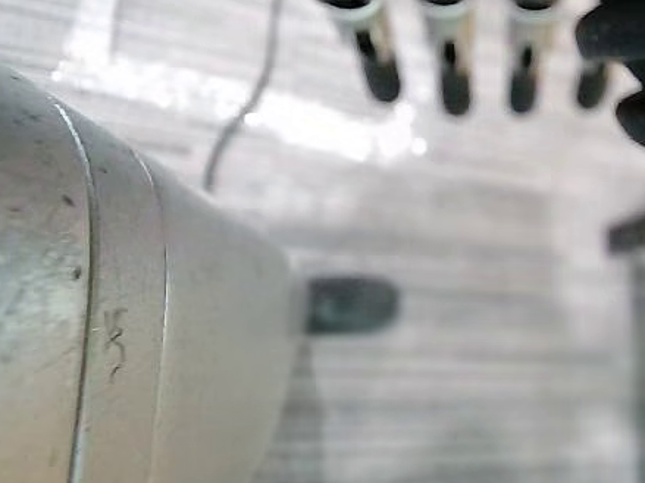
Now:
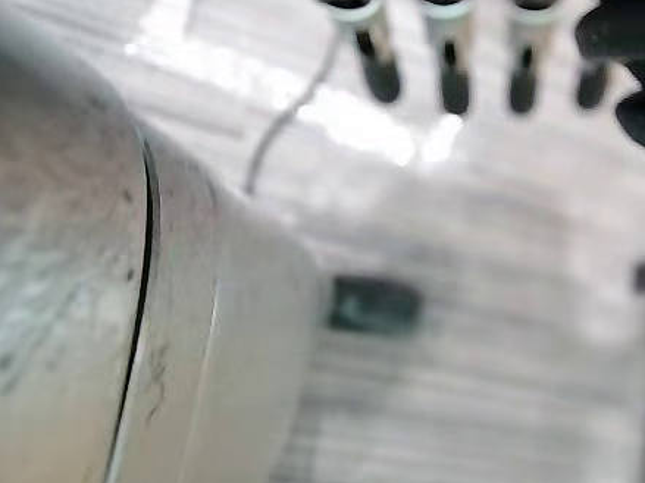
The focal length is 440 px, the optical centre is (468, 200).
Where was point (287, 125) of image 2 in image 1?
[235, 134]
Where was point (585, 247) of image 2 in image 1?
[555, 217]
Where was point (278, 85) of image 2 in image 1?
[219, 95]
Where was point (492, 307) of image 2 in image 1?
[470, 289]
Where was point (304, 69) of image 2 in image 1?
[245, 75]
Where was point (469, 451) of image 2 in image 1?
[463, 431]
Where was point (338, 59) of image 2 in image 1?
[280, 62]
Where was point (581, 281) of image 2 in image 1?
[554, 251]
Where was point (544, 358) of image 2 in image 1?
[527, 332]
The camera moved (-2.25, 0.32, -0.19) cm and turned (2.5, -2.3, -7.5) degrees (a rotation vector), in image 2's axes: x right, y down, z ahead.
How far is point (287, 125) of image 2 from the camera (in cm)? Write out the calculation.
Same point in image 1: (235, 134)
Lens distortion: small
With the camera's turn undone = (235, 134) rotated by (-2.5, 2.3, 7.5) degrees = (268, 127)
Shift in x = 268 - 287 = -19 px
Pixels from centre = 268 - 468 = -200 px
Depth = (focal length · move right - pixels from centre · move ahead) / shift = (440 · (-2.25) - (-200) · (-0.19)) / (-19) = (-990 - 38) / (-19) = -1028 / (-19) = 54.1 cm
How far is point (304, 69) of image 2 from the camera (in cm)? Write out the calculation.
Same point in image 1: (245, 75)
Lens distortion: small
With the camera's turn undone = (245, 75) rotated by (-2.5, 2.3, 7.5) degrees = (286, 72)
Shift in x = 286 - 304 = -18 px
Pixels from centre = 286 - 468 = -182 px
Depth = (focal length · move right - pixels from centre · move ahead) / shift = (440 · (-2.25) - (-182) · (-0.19)) / (-18) = (-990 - 34.58) / (-18) = -1024.58 / (-18) = 56.9 cm
